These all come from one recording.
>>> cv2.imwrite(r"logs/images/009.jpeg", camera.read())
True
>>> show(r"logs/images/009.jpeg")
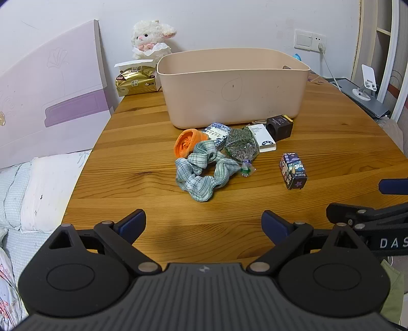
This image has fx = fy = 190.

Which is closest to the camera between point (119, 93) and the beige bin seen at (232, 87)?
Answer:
the beige bin seen at (232, 87)
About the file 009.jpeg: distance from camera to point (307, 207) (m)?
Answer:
0.228 meters
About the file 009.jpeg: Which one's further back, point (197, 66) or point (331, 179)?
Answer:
point (197, 66)
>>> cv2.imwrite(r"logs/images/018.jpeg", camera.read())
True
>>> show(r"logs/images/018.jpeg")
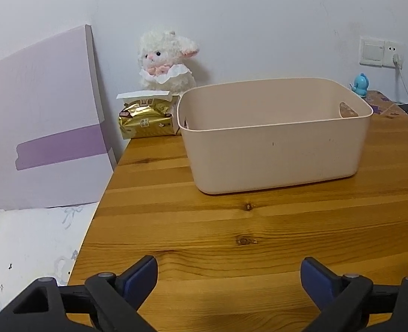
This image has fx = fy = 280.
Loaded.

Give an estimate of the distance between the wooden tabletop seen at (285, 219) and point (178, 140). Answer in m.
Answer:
0.319 meters
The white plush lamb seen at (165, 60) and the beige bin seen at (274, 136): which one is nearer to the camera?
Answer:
the beige bin
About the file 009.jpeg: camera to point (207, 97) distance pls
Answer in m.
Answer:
0.304 meters
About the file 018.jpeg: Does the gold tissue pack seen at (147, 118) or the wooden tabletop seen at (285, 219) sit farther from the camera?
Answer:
the gold tissue pack
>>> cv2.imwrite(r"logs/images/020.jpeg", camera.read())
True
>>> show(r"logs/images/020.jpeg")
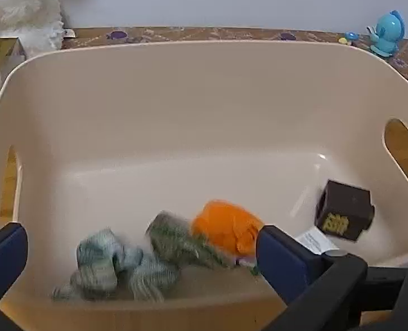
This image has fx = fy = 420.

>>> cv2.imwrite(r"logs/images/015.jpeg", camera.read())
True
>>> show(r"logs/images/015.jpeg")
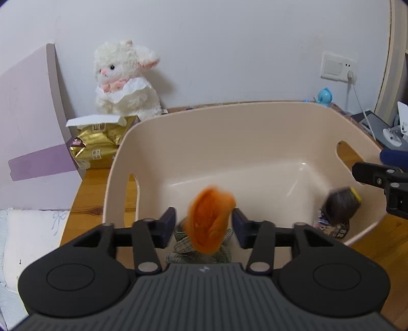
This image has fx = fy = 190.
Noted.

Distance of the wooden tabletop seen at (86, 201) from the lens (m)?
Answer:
0.288 meters
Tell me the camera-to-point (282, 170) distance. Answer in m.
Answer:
0.307 meters
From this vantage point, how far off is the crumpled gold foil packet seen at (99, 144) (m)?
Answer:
0.322 meters
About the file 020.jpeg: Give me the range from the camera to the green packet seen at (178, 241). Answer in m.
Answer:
0.277 meters
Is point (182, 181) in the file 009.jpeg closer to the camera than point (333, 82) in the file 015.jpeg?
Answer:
yep
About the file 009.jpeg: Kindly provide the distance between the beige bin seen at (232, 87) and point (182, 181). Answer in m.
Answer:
0.173 meters
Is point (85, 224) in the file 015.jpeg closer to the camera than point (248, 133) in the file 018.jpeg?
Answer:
yep
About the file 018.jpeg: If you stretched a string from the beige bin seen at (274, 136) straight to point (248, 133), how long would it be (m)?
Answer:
0.036 meters
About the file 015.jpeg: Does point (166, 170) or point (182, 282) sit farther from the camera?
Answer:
point (166, 170)
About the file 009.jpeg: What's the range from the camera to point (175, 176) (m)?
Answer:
0.284 meters
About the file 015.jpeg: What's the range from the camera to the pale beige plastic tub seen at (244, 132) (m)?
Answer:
0.270 meters
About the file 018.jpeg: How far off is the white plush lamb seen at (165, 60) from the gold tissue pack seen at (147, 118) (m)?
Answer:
0.161 meters
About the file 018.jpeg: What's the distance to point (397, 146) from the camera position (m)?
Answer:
0.485 meters
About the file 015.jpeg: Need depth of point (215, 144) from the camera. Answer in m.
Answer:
0.274 meters
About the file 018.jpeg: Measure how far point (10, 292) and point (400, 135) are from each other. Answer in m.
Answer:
1.158 meters
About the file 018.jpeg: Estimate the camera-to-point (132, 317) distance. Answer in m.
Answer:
0.069 meters
